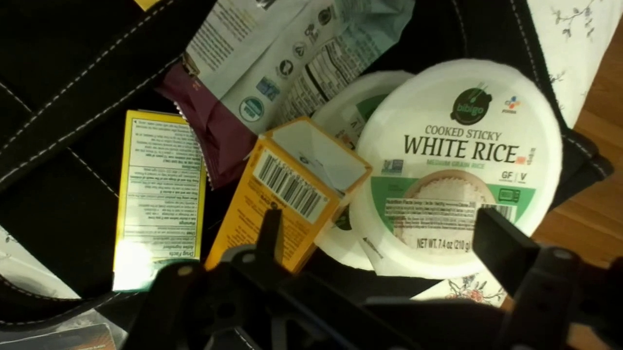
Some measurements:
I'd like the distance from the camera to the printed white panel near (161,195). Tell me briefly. Maybe 8.3 in.
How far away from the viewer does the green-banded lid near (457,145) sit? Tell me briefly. The depth is 8.4 in.
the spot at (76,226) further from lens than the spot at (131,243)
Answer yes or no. yes
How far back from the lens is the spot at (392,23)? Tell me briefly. 7.5 in from the camera.
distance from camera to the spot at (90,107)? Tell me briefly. Around 8.2 in.
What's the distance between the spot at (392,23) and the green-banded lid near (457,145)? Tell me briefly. roughly 3.2 in
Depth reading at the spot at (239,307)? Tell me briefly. Close to 4.5 in.
